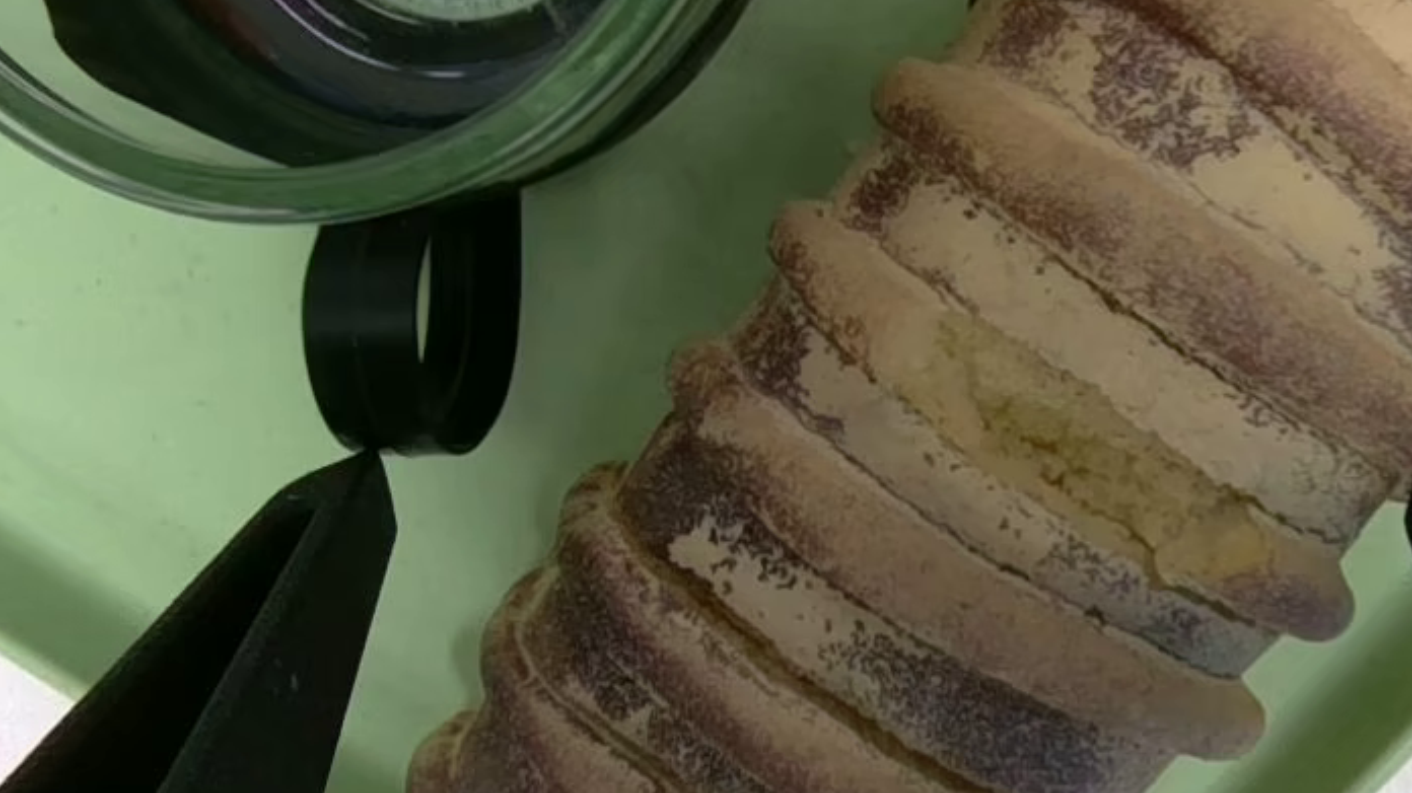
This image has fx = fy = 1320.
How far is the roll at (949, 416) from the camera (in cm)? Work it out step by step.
True span: about 5.7 cm
Edge pixels: (770, 273), (1256, 663)
Span in the image = sqrt((1256 - 770)^2 + (663 - 273)^2) = 623 px
Depth = focal length * true span / span in the image = 1320 * 5.7 / 623 = 12.1 cm
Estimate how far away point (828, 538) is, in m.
0.115
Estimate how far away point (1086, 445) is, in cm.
11.1
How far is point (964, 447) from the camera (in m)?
0.112
